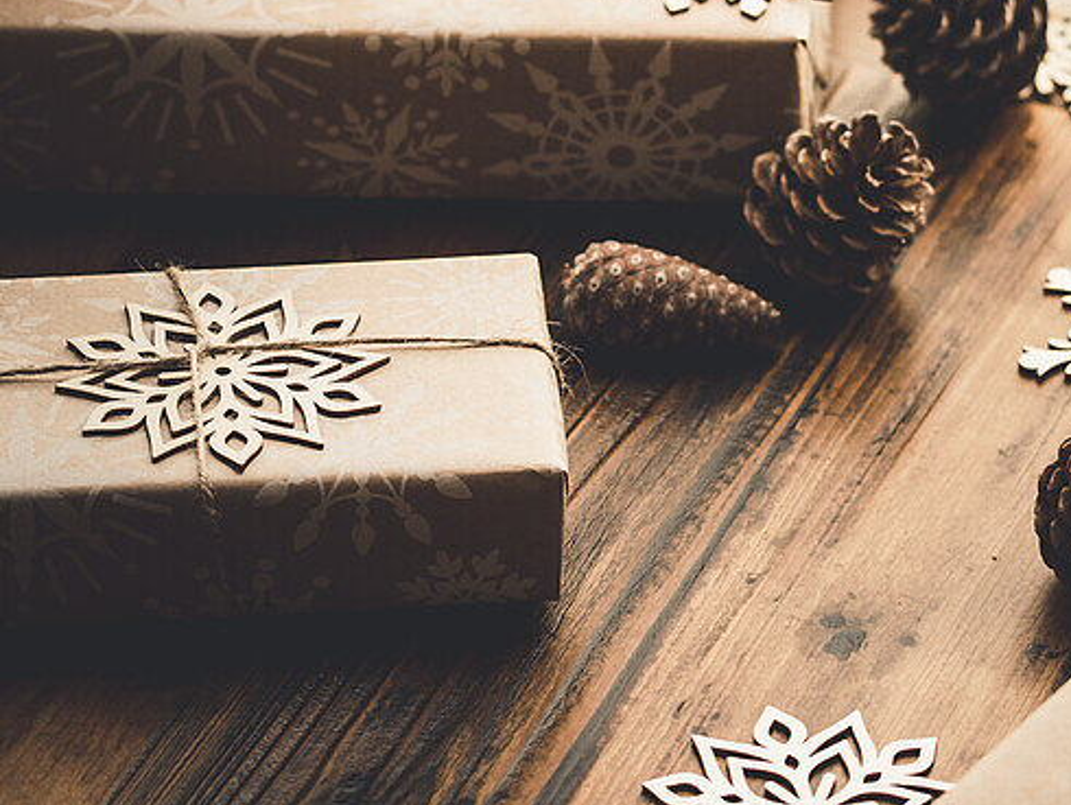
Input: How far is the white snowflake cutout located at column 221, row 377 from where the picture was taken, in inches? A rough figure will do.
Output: 31 in
